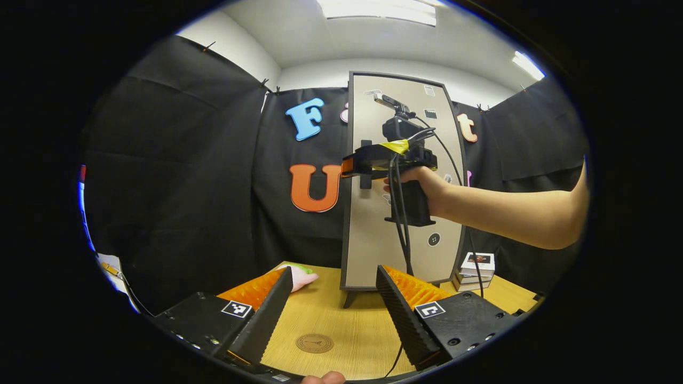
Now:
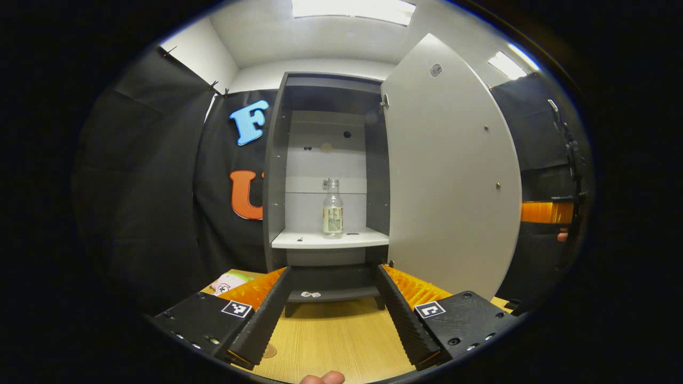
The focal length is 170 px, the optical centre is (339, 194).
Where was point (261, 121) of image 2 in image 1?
[318, 118]
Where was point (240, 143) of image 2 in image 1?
[298, 138]
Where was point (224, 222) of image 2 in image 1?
[282, 214]
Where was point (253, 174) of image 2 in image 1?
[313, 168]
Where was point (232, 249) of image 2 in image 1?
[288, 241]
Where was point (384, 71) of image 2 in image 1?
[427, 71]
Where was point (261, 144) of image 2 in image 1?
[321, 139]
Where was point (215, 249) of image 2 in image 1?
[268, 241]
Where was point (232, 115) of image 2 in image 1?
[288, 111]
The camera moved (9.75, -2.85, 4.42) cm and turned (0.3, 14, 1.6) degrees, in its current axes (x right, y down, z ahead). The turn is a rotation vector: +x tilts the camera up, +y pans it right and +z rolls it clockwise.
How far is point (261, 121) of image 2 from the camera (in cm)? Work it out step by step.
Same point in image 1: (318, 118)
Lens distortion: too large to triangulate
Depth by eye ≈ 85.3 cm
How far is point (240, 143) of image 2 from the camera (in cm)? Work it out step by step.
Same point in image 1: (298, 138)
Lens distortion: too large to triangulate
Depth by eye ≈ 82.3 cm
